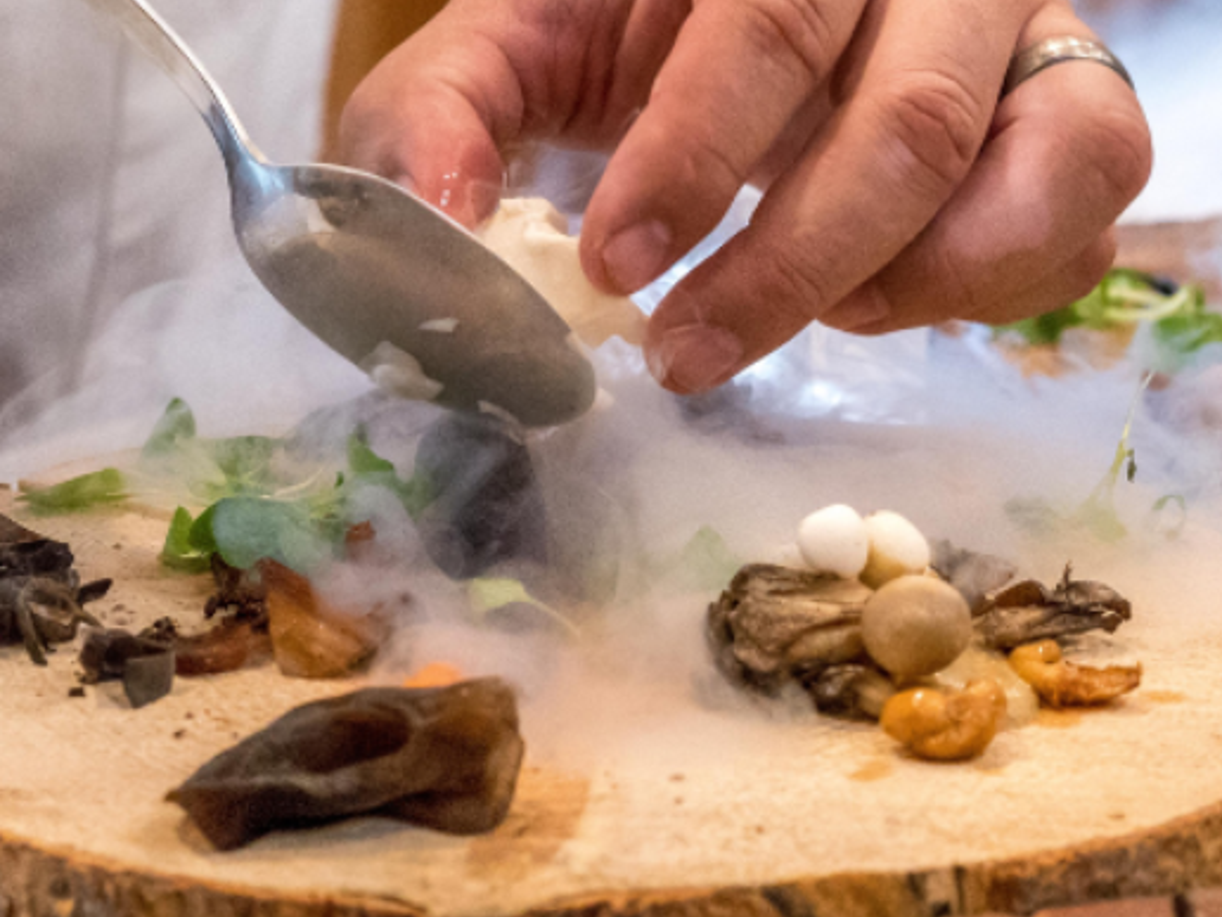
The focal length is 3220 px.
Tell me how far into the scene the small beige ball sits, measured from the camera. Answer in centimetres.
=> 55.9 cm.
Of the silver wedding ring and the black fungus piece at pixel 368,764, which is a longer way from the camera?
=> The silver wedding ring.
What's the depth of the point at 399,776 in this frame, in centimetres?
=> 50.6 cm.
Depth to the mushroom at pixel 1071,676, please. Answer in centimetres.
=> 56.6 cm.
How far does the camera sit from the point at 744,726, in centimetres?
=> 55.6 cm.
